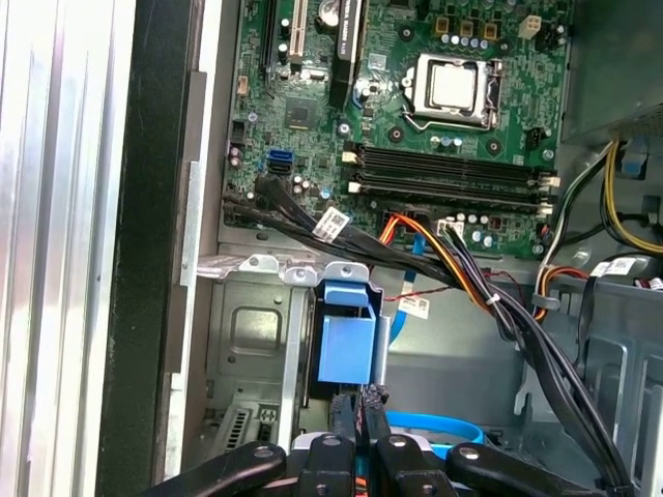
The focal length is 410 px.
which farther the spot at (642, 107) or the disk at (347, 337):
The spot at (642, 107)
the spot at (41, 357) depth from viewpoint:
30.8 centimeters
farther one between the spot at (534, 29) and the spot at (173, 196):
The spot at (534, 29)
direct distance the disk at (347, 337)–the spot at (561, 94):
27.3 centimeters
